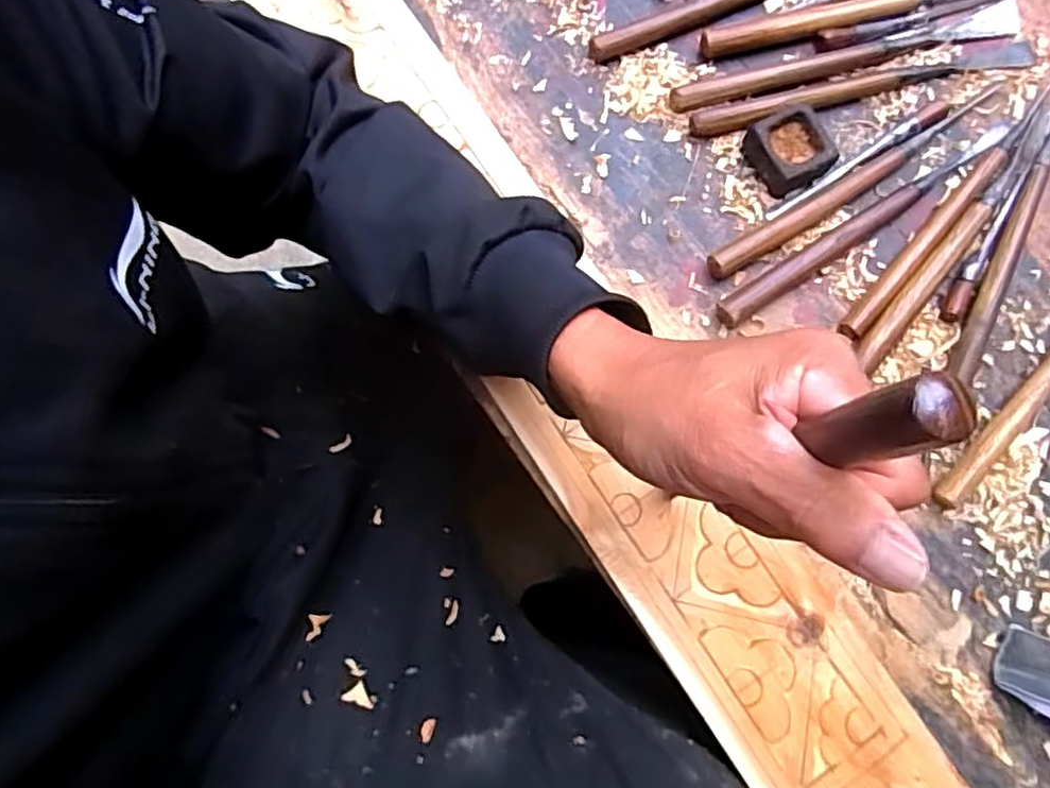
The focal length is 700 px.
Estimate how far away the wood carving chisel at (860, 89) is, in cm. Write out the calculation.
Opposite edges: (688, 124), (1030, 47)
Physical size ≈ 24.4 cm
Size in the image = √((1030 - 688)² + (124 - 47)²) = 351 px
Distance from the camera = focal length · physical size / size in the image = 700 · 24.4 / 351 = 48.7 cm
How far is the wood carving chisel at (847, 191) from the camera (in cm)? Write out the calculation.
Opposite edges: (709, 277), (956, 107)
Physical size ≈ 20.3 cm
Size in the image = √((956 - 709)² + (277 - 107)²) = 300 px
Distance from the camera = focal length · physical size / size in the image = 700 · 20.3 / 300 = 47.4 cm
